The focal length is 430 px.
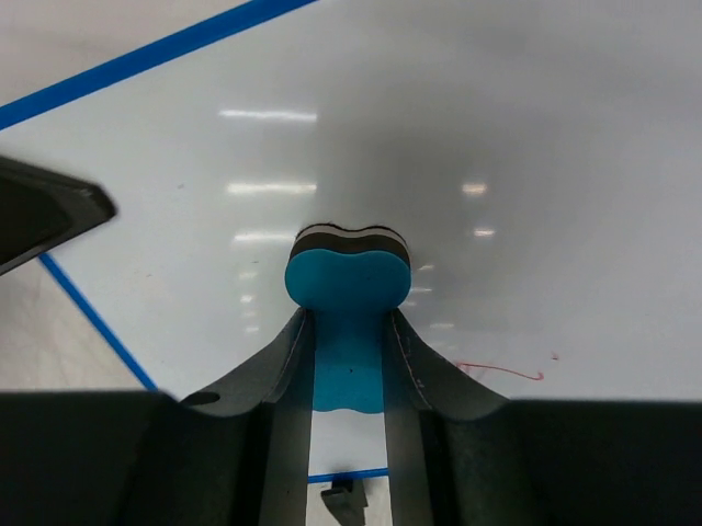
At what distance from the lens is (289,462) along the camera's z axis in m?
0.081

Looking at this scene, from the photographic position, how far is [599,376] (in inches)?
6.98

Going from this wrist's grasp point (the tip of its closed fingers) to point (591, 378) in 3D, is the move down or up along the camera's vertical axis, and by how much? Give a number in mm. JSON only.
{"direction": "down", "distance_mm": 29}

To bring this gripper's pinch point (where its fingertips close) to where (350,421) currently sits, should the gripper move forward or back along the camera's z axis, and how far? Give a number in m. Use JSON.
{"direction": "forward", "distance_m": 0.058}

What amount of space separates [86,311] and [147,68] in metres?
0.108

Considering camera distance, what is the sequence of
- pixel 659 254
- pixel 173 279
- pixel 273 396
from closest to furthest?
pixel 273 396, pixel 659 254, pixel 173 279

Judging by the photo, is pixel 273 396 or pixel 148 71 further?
pixel 148 71

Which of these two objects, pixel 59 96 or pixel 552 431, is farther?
pixel 59 96

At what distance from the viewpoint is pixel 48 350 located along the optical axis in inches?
12.53

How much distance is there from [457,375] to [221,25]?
109mm

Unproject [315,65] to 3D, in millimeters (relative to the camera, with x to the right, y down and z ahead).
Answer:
(-10, -57, 119)

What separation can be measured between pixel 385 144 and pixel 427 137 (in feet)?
0.041

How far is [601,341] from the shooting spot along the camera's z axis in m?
0.167

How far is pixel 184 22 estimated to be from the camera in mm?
303

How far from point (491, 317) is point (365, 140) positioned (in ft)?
0.275

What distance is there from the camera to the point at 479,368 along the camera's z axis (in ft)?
0.592

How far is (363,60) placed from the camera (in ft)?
0.385

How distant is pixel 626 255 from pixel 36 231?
0.669 feet

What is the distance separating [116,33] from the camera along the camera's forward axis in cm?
31.9

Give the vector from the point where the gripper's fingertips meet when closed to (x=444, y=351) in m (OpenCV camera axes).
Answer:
(0.040, 0.016, 0.027)

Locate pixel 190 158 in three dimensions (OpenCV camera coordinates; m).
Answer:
(-0.052, -0.036, 0.138)

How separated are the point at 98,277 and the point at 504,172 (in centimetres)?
15.6

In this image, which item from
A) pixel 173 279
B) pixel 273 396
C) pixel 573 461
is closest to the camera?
pixel 573 461

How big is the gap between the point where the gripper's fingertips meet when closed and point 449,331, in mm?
46

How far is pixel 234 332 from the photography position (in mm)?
180

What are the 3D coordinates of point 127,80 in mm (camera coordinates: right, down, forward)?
(-66, -56, 125)

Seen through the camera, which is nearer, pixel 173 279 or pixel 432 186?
pixel 432 186
